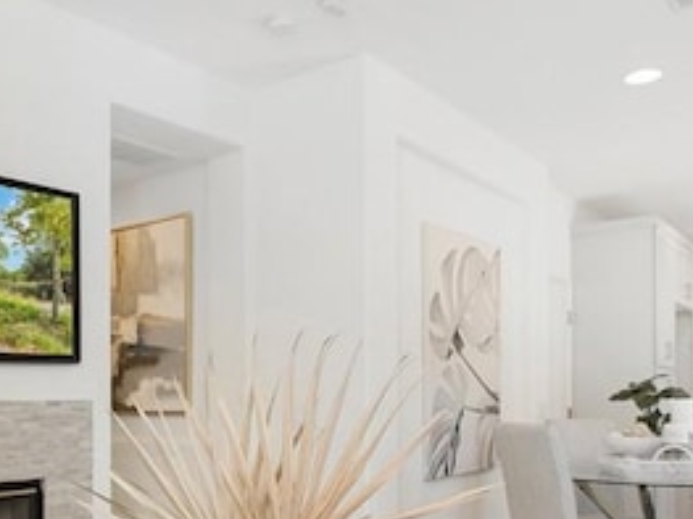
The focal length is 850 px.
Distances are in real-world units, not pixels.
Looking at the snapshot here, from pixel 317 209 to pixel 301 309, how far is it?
1.65 ft

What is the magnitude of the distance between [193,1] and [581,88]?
229 cm

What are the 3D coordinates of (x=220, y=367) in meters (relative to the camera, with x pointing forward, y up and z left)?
(4.45, -0.57, 0.67)

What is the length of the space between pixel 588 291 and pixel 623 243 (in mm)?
449

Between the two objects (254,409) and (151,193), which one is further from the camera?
(151,193)

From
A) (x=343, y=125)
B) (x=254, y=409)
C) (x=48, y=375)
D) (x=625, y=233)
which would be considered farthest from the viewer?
(x=625, y=233)

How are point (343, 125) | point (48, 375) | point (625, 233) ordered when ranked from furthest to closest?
point (625, 233)
point (343, 125)
point (48, 375)

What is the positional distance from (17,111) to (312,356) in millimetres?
1857

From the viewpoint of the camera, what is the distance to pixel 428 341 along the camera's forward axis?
15.7 feet

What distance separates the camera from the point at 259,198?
455cm

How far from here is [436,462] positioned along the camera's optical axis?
189 inches

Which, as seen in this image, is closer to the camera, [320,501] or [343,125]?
[320,501]

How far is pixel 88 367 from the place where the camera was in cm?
338

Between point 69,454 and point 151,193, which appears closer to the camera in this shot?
point 69,454

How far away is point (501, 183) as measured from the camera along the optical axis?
18.9ft

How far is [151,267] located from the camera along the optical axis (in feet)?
15.8

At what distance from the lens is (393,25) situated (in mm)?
4022

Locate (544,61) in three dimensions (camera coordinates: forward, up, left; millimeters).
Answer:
(4583, 926, -897)

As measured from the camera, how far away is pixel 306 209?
14.4ft

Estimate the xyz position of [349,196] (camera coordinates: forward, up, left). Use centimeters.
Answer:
(428, 29, 1)

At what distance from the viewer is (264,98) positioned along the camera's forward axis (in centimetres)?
461

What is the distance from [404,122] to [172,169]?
49.8 inches

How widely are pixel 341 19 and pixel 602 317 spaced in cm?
453
